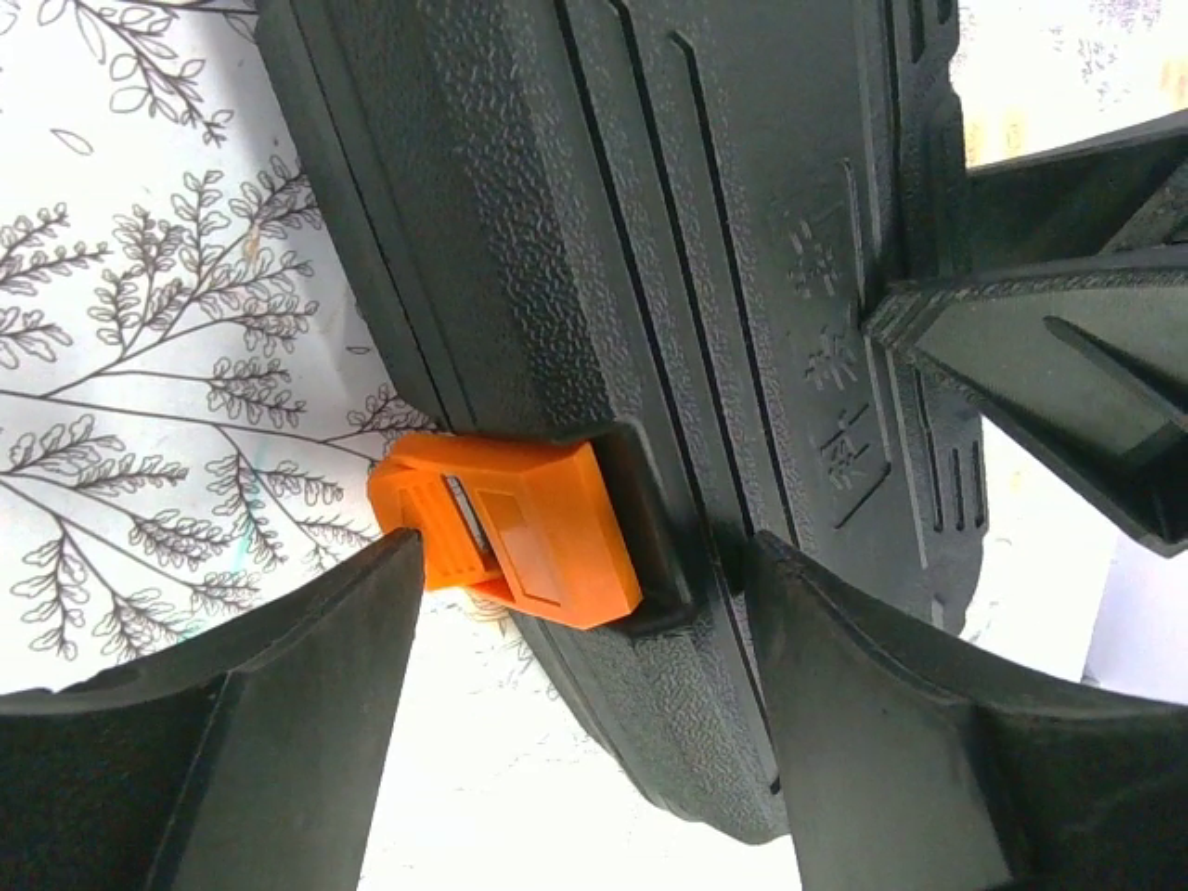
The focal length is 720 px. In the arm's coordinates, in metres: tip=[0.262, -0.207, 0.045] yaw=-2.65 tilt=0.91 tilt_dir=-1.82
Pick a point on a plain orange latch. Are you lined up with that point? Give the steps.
Plain orange latch: at (516, 524)
Where the gripper would land if lowered straight down: (580, 545)
Error right in the picture ≈ -0.021 m
Error up in the picture ≈ 0.012 m
Picture right, in the arm's axes = (cos(yaw), sin(yaw)) = (cos(-2.65), sin(-2.65)) = (-0.882, -0.472)
Picture up, in the arm's axes = (-sin(yaw), cos(yaw)) = (0.472, -0.882)
Move = error right × picture right + error up × picture up = -0.021 × (-0.882, -0.472) + 0.012 × (0.472, -0.882) = (0.024, -0.001) m
Goal = tip + move = (0.262, -0.207) + (0.024, -0.001) = (0.286, -0.208) m
Length of the move = √(0.024² + (-0.001)²) = 0.024 m
Lined up (within 0.02 m)? 0.024 ≥ 0.02, so no
